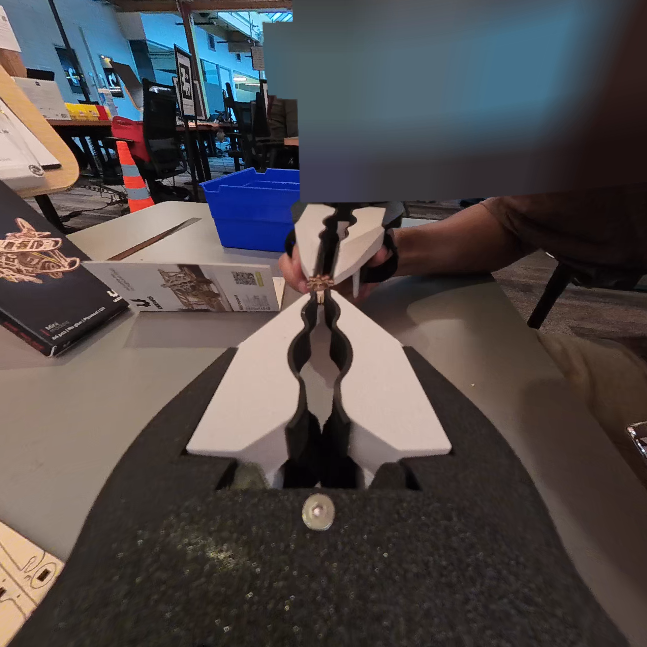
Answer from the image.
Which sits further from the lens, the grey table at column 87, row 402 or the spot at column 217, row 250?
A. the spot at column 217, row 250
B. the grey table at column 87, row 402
A.
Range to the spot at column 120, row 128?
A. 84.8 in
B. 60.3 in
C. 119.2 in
A.
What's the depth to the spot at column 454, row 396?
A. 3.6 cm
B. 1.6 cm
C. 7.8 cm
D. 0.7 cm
C.
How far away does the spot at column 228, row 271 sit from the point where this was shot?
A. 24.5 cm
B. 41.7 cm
A.
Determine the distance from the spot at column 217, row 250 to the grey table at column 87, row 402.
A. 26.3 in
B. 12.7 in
B.
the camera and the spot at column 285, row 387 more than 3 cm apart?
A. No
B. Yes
B.
